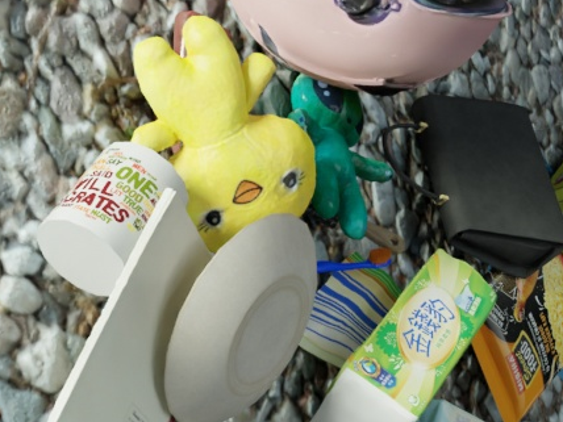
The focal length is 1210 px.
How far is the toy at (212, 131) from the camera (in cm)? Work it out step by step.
Opposite edges: (196, 15), (295, 217)
Physical span ≈ 17.8 cm
Span in pixels = √((295 - 196)² + (217 - 15)²) = 225 px
Distance = focal length · physical span / span in pixels = 1210 · 17.8 / 225 = 95.7 cm
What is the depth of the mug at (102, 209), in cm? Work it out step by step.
Opposite edges: (156, 152), (62, 277)
Physical span ≈ 11.7 cm
Span in pixels = √((156 - 62)² + (277 - 152)²) = 156 px
Distance = focal length · physical span / span in pixels = 1210 · 11.7 / 156 = 90.8 cm
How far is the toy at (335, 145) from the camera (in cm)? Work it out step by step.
Opposite edges: (313, 79), (356, 240)
Physical span ≈ 14.8 cm
Span in pixels = √((356 - 313)² + (240 - 79)²) = 167 px
Distance = focal length · physical span / span in pixels = 1210 · 14.8 / 167 = 107.2 cm
